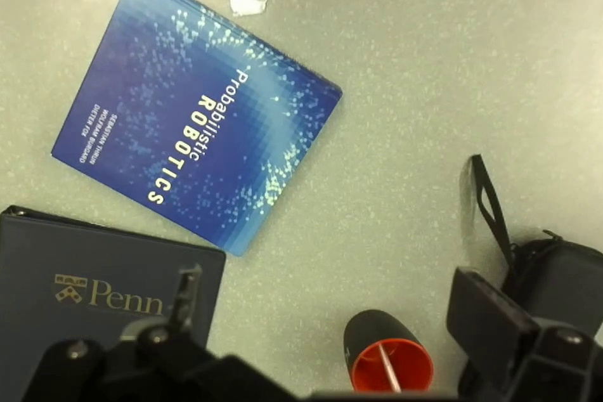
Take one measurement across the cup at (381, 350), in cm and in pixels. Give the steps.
True span ≈ 8.8 cm
Edge pixels: (344, 352), (424, 348)
Span in the image = sqrt((424 - 344)^2 + (352 - 348)^2) = 80 px
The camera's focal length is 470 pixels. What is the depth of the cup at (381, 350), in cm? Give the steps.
Depth = focal length * true span / span in the image = 470 * 8.8 / 80 = 51.7 cm
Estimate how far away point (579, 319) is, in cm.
52.2
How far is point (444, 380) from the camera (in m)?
0.61
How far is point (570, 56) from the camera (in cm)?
48.6
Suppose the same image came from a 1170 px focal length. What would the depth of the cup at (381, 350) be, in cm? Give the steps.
Depth = focal length * true span / span in the image = 1170 * 8.8 / 80 = 128.7 cm
